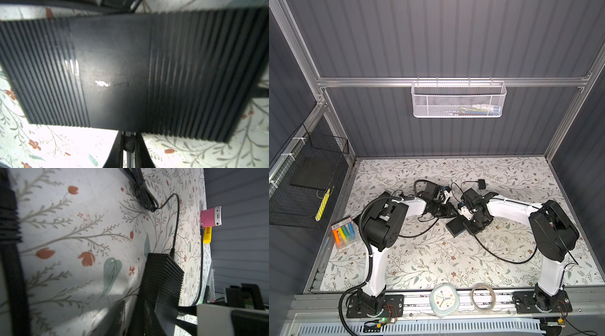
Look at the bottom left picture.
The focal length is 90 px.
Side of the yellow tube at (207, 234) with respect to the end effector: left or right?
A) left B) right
B) right
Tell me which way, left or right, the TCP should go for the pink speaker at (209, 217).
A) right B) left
A) right
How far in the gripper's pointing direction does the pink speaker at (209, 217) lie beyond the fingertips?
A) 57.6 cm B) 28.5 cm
B) 28.5 cm
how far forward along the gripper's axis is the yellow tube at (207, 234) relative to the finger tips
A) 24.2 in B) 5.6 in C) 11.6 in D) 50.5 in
C) 11.6 in
